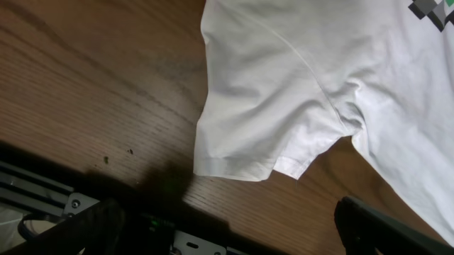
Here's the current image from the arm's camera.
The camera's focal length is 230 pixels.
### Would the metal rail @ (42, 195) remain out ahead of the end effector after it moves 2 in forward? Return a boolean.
True

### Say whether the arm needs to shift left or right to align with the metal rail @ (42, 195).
left

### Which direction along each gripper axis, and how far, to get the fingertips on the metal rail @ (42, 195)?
Left 8.8 in, down 4.8 in, forward 5.5 in

